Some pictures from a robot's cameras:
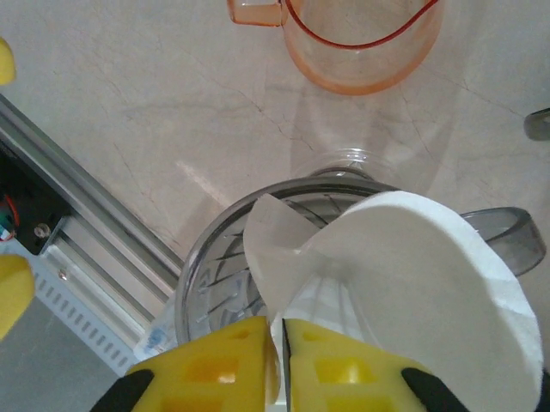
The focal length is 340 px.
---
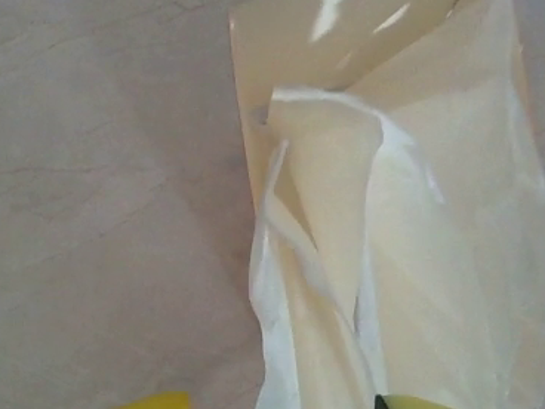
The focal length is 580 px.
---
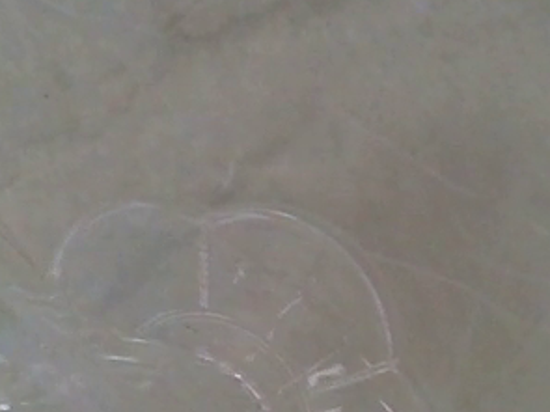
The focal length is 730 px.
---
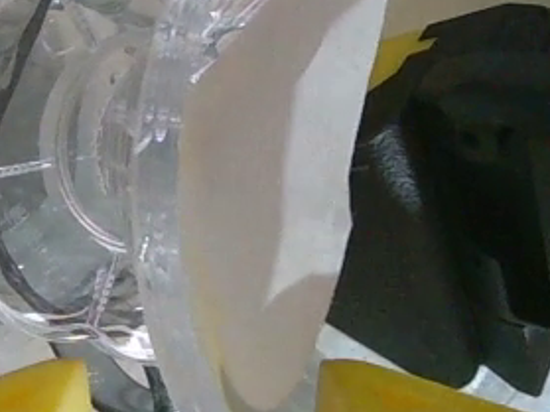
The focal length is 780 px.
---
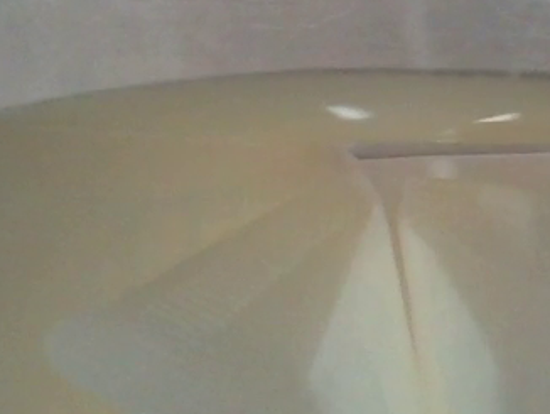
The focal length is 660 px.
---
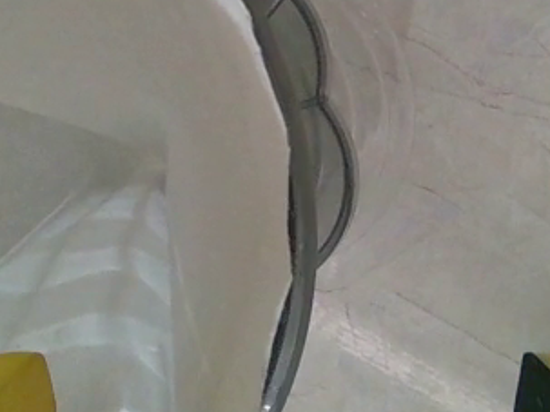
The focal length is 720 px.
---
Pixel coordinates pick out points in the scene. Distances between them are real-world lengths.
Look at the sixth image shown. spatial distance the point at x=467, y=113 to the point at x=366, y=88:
0.035m
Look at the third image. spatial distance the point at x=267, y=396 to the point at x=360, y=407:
0.021m
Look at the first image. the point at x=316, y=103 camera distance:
0.257m
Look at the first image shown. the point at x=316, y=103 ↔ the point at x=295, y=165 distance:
0.050m
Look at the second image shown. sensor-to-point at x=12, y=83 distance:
0.211m
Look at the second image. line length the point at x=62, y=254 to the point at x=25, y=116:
0.052m
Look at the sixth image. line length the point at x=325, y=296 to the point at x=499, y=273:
0.061m
